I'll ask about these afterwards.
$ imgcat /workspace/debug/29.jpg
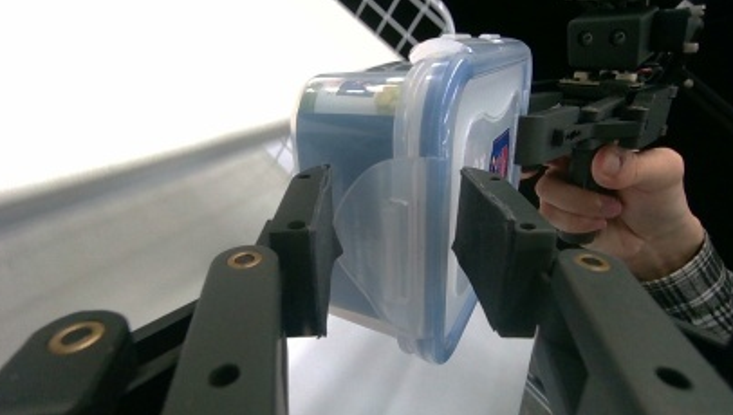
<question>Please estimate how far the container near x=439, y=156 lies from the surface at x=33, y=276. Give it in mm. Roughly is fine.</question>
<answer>278 millimetres</answer>
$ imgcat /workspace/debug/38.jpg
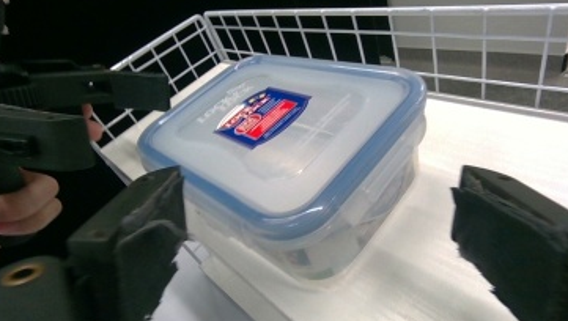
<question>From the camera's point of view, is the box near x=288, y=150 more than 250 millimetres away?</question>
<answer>No</answer>
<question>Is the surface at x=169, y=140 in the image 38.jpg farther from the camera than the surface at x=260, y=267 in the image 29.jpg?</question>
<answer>Yes</answer>
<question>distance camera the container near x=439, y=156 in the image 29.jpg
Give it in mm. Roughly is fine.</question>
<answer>114 millimetres</answer>
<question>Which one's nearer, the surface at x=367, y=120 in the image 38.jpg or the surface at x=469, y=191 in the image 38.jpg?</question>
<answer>The surface at x=469, y=191 in the image 38.jpg</answer>
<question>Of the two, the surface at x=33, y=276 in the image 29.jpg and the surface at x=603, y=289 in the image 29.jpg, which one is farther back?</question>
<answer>The surface at x=33, y=276 in the image 29.jpg</answer>
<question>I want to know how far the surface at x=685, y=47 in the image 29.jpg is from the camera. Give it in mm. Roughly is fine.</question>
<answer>217 millimetres</answer>
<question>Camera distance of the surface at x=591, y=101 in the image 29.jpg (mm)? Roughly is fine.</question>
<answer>236 millimetres</answer>
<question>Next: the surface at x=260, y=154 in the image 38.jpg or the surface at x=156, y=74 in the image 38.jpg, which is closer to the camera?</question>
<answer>The surface at x=260, y=154 in the image 38.jpg</answer>
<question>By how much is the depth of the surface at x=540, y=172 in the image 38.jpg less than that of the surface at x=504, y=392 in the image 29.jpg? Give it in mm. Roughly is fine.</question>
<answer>288 millimetres</answer>
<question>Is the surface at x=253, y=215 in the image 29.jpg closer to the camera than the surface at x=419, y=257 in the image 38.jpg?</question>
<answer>No</answer>
